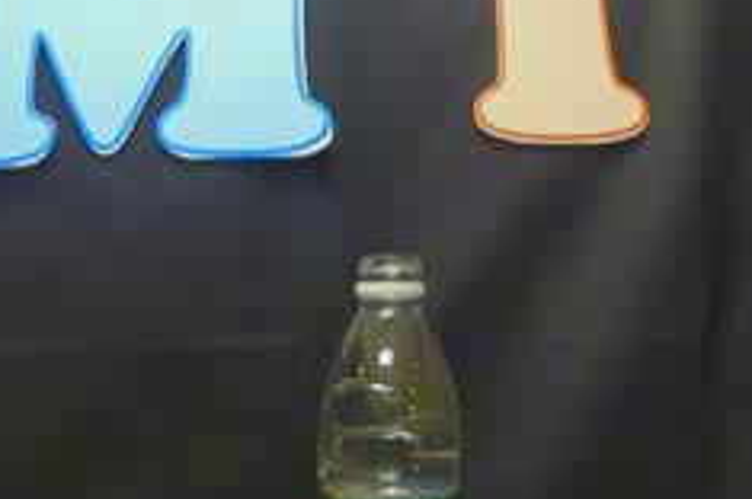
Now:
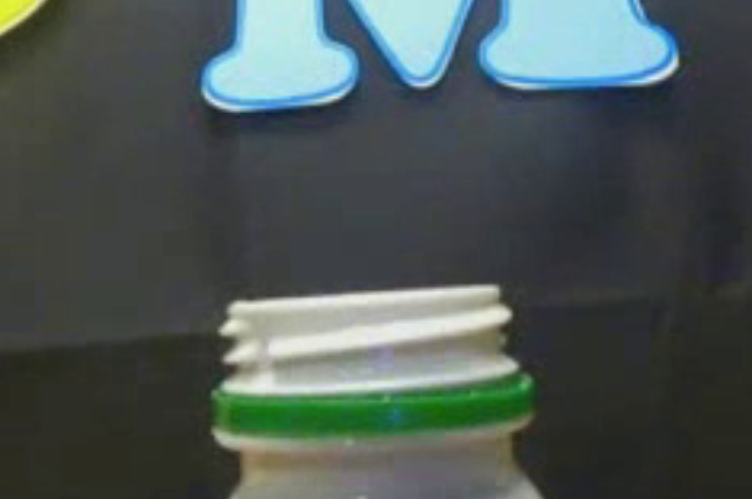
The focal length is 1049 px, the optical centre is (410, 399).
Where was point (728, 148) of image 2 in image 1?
[387, 214]
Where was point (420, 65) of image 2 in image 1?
[106, 135]
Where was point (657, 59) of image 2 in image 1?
[313, 133]
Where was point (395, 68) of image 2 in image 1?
[85, 137]
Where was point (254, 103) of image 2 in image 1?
out of view
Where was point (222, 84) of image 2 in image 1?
out of view
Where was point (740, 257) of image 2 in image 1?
hidden
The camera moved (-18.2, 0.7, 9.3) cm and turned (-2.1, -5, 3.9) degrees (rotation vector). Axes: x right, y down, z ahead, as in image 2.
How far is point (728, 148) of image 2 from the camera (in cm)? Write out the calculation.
Match in image 1: (387, 214)
Lens distortion: too large to triangulate
Depth by eye ≈ 66.7 cm
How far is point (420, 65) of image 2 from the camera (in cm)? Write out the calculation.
Match in image 1: (106, 135)
Lens distortion: too large to triangulate
Depth by eye ≈ 66.0 cm
